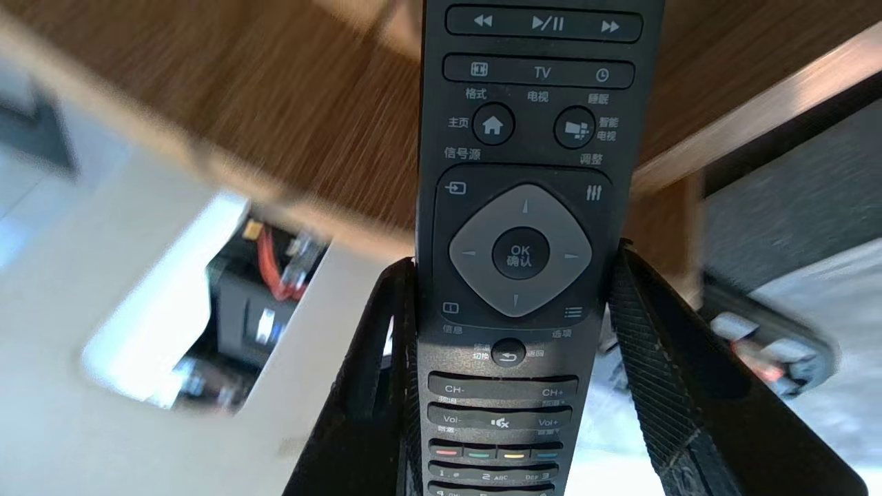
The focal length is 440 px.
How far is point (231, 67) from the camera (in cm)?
17.4
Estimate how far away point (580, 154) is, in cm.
9.7
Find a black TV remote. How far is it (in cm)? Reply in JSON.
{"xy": [537, 66], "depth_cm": 9.2}
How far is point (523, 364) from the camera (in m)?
0.113
